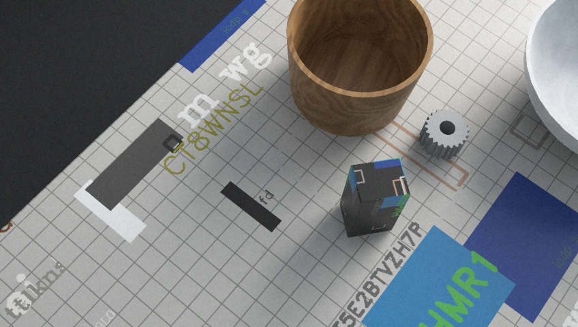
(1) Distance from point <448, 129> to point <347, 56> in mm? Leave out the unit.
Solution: 97
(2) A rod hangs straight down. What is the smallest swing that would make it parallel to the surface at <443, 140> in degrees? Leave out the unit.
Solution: 90
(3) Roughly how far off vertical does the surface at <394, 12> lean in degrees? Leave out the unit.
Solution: 5
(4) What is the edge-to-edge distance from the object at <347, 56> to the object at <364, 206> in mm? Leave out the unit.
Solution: 44
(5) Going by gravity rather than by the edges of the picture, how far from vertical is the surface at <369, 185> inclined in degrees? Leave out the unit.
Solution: 90
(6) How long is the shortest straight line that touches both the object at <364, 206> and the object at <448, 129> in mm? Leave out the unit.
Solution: 49
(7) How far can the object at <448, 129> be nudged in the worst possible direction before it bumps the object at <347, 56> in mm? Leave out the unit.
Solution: 19
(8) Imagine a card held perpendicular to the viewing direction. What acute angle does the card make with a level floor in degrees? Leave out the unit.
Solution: 25
